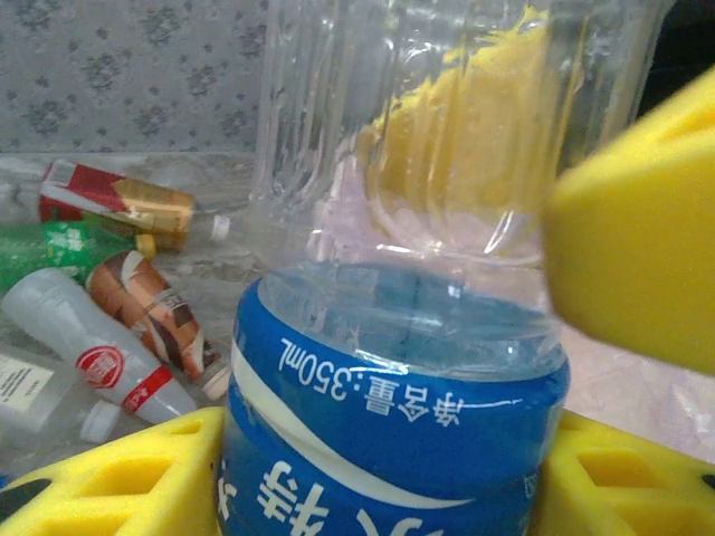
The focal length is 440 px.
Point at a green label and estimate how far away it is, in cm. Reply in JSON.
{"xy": [68, 254], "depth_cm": 39.6}
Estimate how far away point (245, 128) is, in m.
0.669
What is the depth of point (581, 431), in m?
0.076
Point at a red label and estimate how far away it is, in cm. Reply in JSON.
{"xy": [101, 363], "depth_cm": 35.6}
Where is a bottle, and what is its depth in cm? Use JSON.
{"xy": [53, 309], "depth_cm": 36.0}
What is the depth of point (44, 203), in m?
0.421
